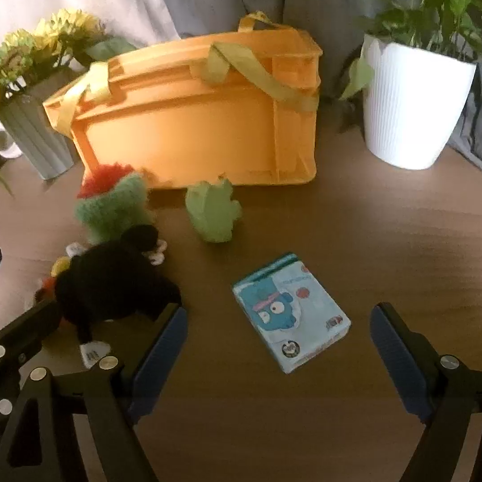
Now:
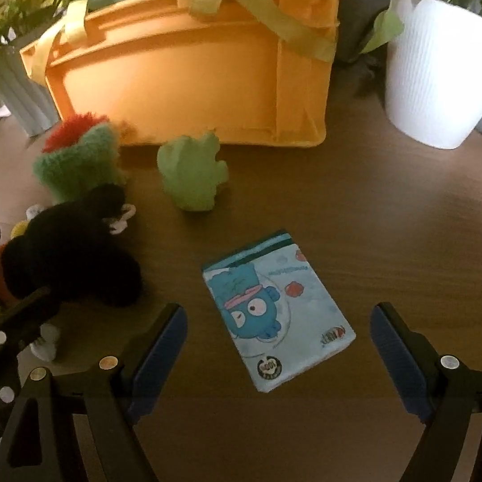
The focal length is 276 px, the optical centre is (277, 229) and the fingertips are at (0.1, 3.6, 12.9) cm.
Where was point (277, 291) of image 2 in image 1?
[290, 295]
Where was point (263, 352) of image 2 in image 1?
[285, 338]
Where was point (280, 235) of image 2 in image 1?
[288, 255]
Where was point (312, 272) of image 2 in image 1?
[314, 279]
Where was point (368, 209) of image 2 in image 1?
[357, 229]
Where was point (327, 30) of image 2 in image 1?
[311, 89]
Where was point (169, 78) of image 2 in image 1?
[184, 132]
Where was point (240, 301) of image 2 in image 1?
[264, 305]
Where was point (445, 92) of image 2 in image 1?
[414, 123]
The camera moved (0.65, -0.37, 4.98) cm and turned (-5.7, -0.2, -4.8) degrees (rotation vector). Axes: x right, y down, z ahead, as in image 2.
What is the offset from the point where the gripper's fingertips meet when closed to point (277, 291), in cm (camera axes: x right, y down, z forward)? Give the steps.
Match in image 1: (290, 295)
Lens distortion: small
Without the rotation = (290, 295) rotated by (5.7, 0.2, 4.8) degrees = (286, 267)
Disparity in y = 267 - 291 = -24 px
Pixels from centre = 267 - 229 = 38 px
Depth = (focal length * move down - pixels from centre * move ahead) / disparity = (276 * (-0.37) - 38 * 4.98) / (-24) = (-102.12 - 189.24) / (-24) = -291.36 / (-24) = 12.1 cm
Right of the camera = (x - centre x) * depth / focal length = (277 - 277) * 12.1 / 276 = 0.0 cm
Down from the camera = (y - centre y) * depth / focal length = (291 - 229) * 12.1 / 276 = 2.7 cm
Offset = (right, down, depth) - fingertips = (0.0, 2.7, 12.1) - (0.1, 3.6, 12.9) = (-0.1, -0.9, -0.8) cm
If I closed now, would that point be between the fingertips? maybe
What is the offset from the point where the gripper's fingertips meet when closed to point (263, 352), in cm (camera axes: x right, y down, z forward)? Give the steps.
Match in image 1: (285, 338)
Lens distortion: small
Without the rotation = (285, 338) rotated by (5.7, 0.2, 4.8) degrees = (278, 308)
Disparity in y = 308 - 352 = -44 px
Pixels from centre = 308 - 229 = 79 px
Depth = (focal length * move down - pixels from centre * move ahead) / disparity = (276 * (-0.37) - 79 * 4.98) / (-44) = (-102.12 - 393.42) / (-44) = -495.54 / (-44) = 11.3 cm
Right of the camera ≈ -0.6 cm
Down from the camera ≈ 5.4 cm
Offset = (right, down, depth) - fingertips = (-0.6, 5.4, 11.3) - (0.1, 3.6, 12.9) = (-0.7, 1.8, -1.6) cm
If I closed now, would that point be between the fingertips? maybe
